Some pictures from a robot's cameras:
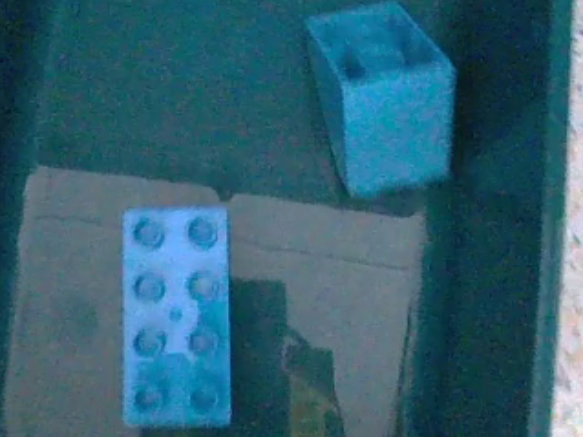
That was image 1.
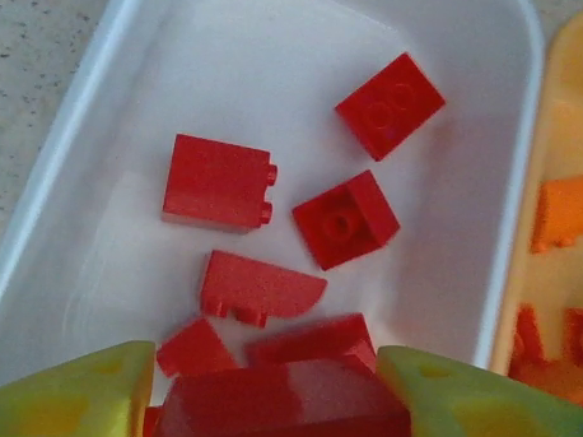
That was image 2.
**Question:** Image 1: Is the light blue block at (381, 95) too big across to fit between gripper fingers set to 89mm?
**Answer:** No

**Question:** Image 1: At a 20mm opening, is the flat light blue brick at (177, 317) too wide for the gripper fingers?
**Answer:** Yes

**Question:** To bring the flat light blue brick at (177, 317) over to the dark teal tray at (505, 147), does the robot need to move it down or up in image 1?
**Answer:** Up

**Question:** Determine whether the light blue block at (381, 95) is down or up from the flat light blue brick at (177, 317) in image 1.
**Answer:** Up

